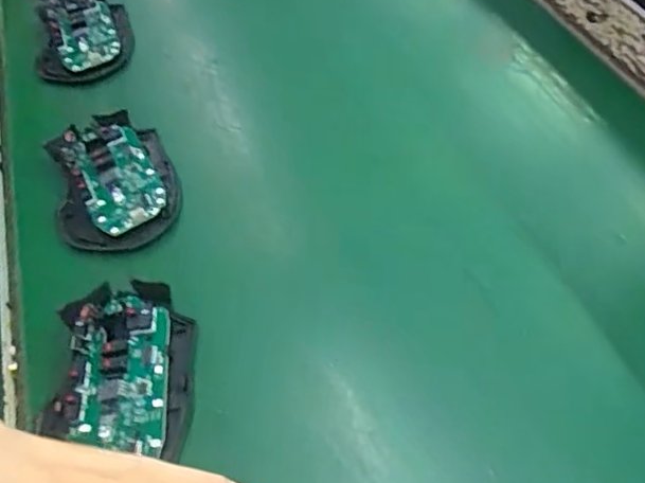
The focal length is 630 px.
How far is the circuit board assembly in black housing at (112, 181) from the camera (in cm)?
41.0
